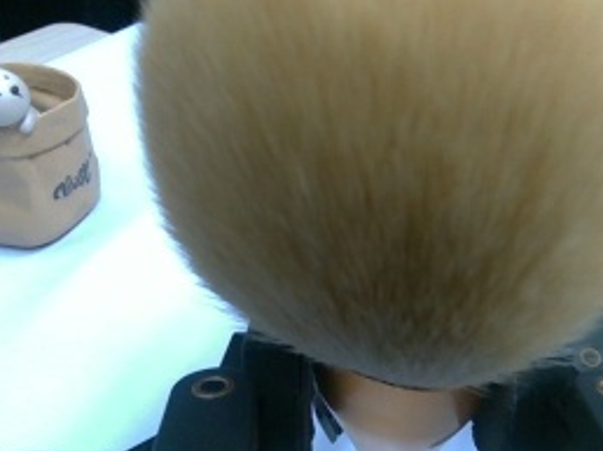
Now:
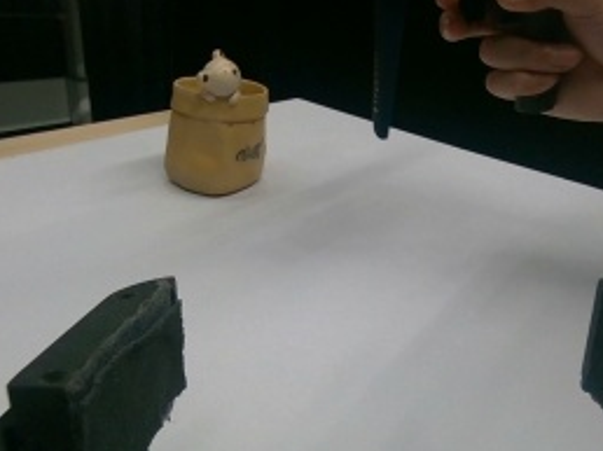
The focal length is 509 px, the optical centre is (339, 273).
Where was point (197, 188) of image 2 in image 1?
[9, 241]
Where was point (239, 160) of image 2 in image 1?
[59, 197]
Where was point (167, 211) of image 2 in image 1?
out of view
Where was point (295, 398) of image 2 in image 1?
out of view
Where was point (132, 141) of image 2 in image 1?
out of view
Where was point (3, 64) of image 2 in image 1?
out of view
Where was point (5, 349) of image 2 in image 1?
out of view
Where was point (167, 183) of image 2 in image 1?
out of view
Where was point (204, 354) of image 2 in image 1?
out of view
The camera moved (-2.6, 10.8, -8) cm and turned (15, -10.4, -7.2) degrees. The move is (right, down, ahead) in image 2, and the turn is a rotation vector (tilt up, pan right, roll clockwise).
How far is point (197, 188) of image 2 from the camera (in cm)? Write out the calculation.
Same point in image 1: (9, 241)
Lens distortion: small
Without the rotation = (9, 241) rotated by (-15, 10.4, 7.2) degrees = (124, 340)
Parallax in y = 340 − 188 = 152 px
Pixels from centre = 340 − 273 = 67 px
Depth = (focal length × move down − pixels from centre × move ahead) / parallax = (509 × 10.8 − 67 × (-8)) / 152 = (5497.2 − (-536)) / 152 = 6033.2 / 152 = 39.7 cm
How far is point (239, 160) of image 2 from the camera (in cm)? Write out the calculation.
Same point in image 1: (59, 197)
Lens distortion: small
Without the rotation = (59, 197) rotated by (-15, 10.4, 7.2) degrees = (175, 306)
Parallax in y = 306 − 160 = 146 px
Pixels from centre = 306 − 273 = 33 px
Depth = (focal length × move down − pixels from centre × move ahead) / parallax = (509 × 10.8 − 33 × (-8)) / 146 = (5497.2 − (-264)) / 146 = 5761.2 / 146 = 39.5 cm
